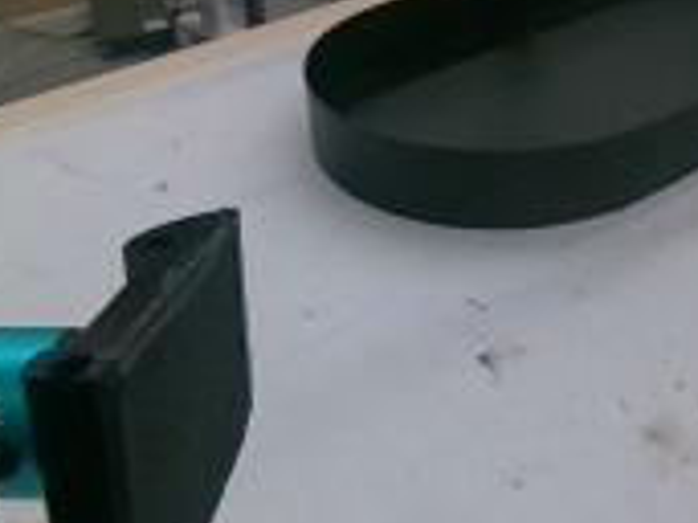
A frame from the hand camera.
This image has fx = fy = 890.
By my estimate, the tray seen at <602, 79> is 38.1 cm from the camera.
Between the point at <512, 255> and the point at <83, 104>, the object deeper in the scene is the point at <83, 104>.
Measured from the camera, the point at <675, 30> is 41.9 cm away.
Between the point at <157, 124> and the point at <2, 451>, the object deeper in the scene is the point at <157, 124>.
In this photo, of the point at <279, 337> and the point at <328, 59>, the one closer to the camera is the point at <279, 337>.
The actual distance between the point at <83, 104> and the tray seen at <602, 79> is close to 23.1 cm.
